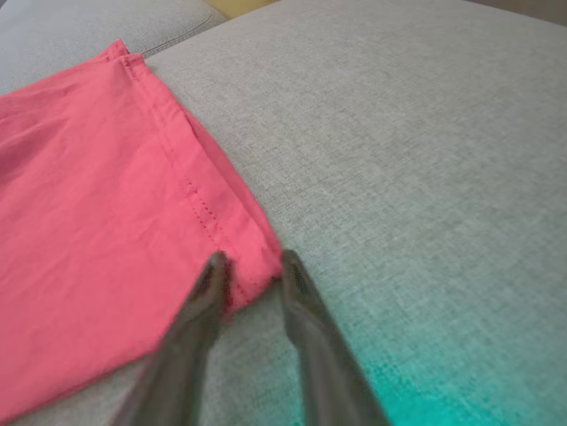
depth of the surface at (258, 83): 18.3 cm
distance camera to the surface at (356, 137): 14.0 cm
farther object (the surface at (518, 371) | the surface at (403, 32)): the surface at (403, 32)
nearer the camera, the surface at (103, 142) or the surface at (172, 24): the surface at (103, 142)
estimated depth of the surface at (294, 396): 7.8 cm
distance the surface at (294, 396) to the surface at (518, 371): 5.9 cm
